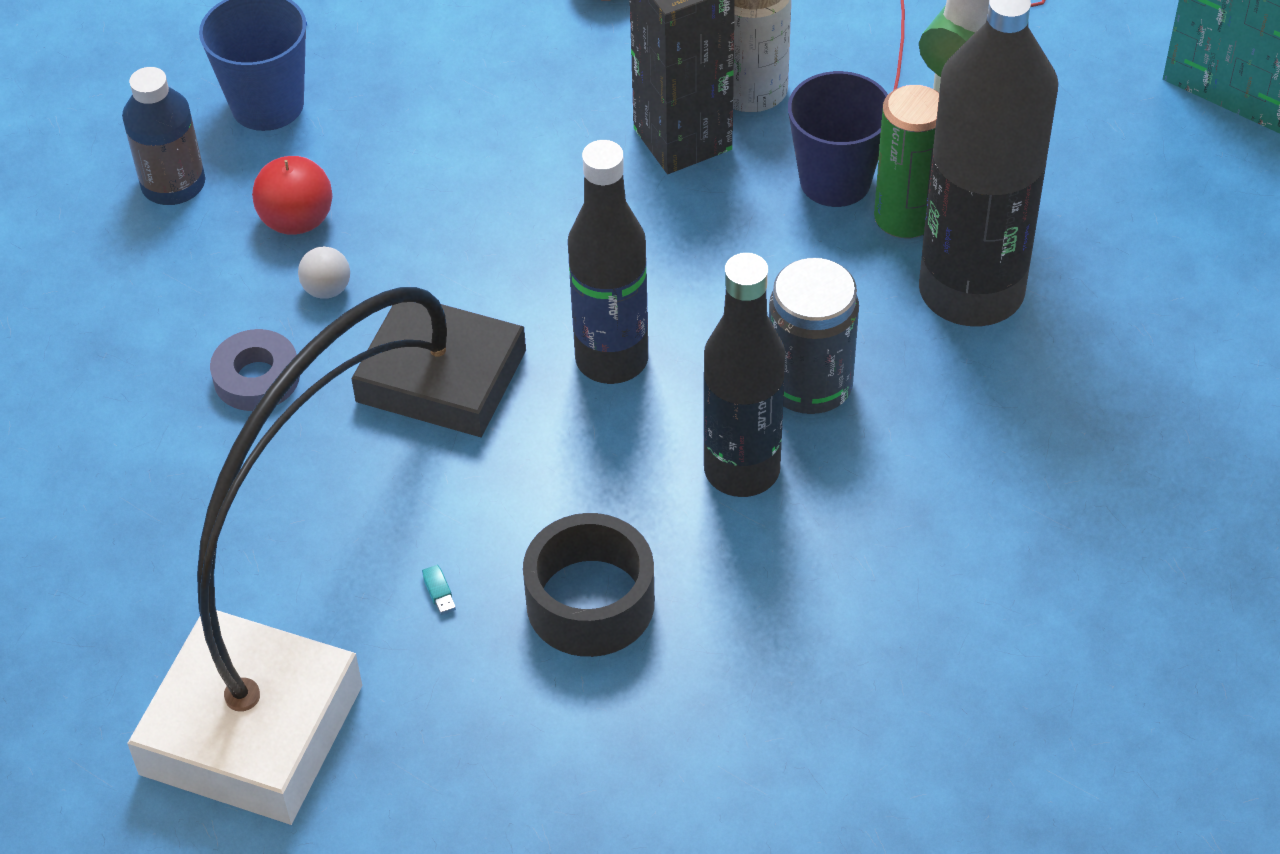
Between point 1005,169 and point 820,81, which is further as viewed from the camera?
point 820,81

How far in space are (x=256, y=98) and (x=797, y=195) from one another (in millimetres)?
474

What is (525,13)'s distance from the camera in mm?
2216

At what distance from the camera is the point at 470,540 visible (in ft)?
6.077

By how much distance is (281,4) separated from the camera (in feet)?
6.903

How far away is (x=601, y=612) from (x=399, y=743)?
17.3cm

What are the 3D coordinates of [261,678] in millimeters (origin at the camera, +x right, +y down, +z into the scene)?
(-270, 179, 1723)

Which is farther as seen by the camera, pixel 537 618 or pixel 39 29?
pixel 39 29

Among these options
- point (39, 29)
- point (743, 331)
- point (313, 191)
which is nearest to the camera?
point (743, 331)

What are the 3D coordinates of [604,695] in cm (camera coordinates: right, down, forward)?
(-2.6, 19.6, 176.4)

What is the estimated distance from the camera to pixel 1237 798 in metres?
1.702

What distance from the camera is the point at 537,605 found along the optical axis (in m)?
1.763

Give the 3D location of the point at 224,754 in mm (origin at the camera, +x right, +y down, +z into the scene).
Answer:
(-289, 228, 1685)

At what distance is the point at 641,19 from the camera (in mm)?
1996

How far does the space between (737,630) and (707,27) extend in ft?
1.673

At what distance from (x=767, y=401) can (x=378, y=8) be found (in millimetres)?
661

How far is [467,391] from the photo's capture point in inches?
74.76

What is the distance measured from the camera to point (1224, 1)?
6.698ft

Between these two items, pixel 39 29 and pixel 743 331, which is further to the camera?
pixel 39 29

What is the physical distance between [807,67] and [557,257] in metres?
0.314

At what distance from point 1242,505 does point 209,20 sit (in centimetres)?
95.9

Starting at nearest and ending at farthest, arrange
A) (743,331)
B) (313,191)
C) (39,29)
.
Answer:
(743,331), (313,191), (39,29)

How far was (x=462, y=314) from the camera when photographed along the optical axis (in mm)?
1948
